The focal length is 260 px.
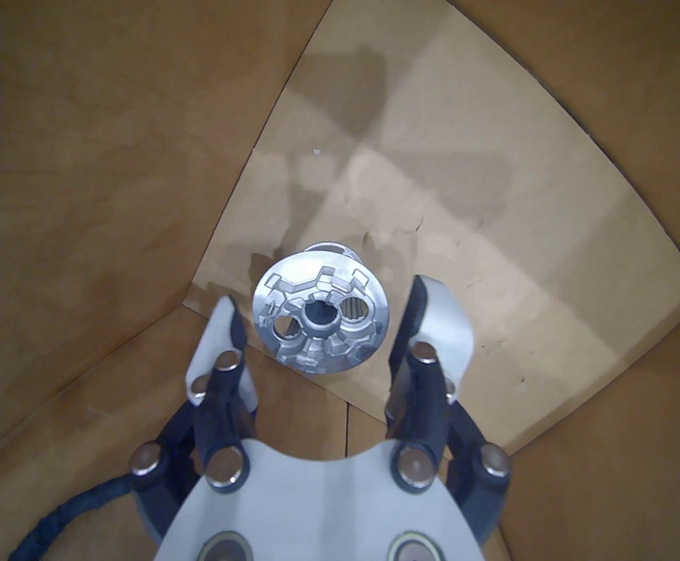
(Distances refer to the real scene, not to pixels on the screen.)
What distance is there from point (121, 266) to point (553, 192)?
206 millimetres

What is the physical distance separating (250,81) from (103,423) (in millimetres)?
150

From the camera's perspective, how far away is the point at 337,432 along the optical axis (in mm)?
168

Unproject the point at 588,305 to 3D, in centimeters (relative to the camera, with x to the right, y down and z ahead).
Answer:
(16.2, 1.3, 15.2)

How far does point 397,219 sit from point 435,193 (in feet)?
0.08

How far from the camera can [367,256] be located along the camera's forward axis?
15.1 cm

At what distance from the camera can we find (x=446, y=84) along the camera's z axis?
116mm

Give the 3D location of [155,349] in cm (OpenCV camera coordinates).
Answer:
(-9.7, 3.6, 13.9)

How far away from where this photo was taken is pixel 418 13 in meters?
0.11

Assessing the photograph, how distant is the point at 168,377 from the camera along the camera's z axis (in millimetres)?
131

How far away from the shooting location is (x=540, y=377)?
6.90 inches

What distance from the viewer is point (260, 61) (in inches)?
3.62

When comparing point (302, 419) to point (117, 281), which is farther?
point (302, 419)

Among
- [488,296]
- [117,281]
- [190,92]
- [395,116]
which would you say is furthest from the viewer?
[488,296]

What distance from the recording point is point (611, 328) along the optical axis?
157 millimetres

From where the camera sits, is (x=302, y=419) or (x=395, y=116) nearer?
(x=395, y=116)

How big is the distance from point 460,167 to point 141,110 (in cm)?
13.5

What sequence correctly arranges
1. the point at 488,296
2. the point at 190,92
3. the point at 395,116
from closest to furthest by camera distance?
the point at 190,92, the point at 395,116, the point at 488,296

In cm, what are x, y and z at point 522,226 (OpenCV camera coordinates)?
(10.6, -3.2, 13.8)

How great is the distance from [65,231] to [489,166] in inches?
6.76

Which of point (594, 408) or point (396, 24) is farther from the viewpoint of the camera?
point (594, 408)

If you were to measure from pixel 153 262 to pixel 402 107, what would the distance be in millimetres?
139

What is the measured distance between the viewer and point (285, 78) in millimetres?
116
